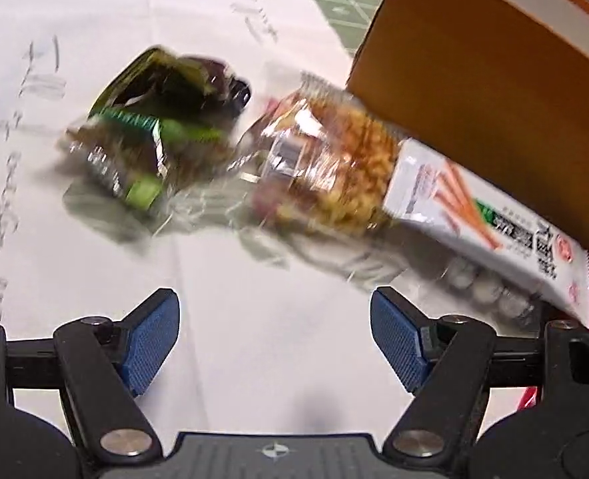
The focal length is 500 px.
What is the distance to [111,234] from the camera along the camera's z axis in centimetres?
20.1

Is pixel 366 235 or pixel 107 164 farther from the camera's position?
pixel 366 235

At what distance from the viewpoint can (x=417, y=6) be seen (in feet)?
0.859

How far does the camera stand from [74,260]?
187mm

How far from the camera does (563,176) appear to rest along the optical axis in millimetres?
265

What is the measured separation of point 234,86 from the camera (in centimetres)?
24.8

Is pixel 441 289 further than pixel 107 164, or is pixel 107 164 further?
pixel 441 289

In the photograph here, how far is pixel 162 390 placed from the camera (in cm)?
16.9

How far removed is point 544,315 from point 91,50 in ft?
0.997

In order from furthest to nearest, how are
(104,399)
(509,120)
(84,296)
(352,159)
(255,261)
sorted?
(509,120) → (352,159) → (255,261) → (84,296) → (104,399)

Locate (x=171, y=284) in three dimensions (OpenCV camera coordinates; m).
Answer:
(-0.049, 0.019, 0.197)

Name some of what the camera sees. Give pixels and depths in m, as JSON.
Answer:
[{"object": "orange box", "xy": [538, 80], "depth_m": 0.244}, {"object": "green-and-dark snack bag", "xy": [159, 127], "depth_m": 0.198}]

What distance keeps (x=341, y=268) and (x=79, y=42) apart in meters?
0.210

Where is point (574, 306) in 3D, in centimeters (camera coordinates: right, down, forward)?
(14.2, 3.8, 22.5)

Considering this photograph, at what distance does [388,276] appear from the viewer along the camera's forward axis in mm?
236

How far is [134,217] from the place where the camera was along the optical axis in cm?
21.0

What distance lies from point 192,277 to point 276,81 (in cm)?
16.1

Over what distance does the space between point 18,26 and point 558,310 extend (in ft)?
1.194
